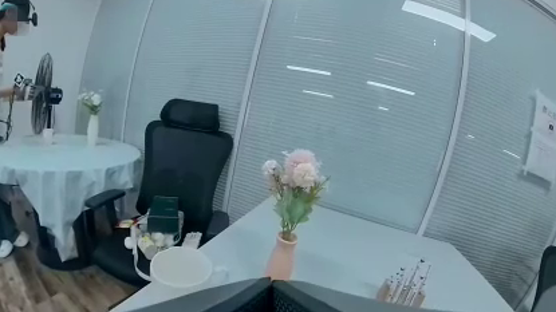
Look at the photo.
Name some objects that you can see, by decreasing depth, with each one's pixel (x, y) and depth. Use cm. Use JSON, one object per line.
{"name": "black office chair", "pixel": [186, 151], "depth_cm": 111.2}
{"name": "white flower vase", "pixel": [93, 126], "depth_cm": 110.0}
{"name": "pink flower vase", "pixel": [282, 259], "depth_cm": 39.2}
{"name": "white mug", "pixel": [180, 268], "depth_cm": 33.1}

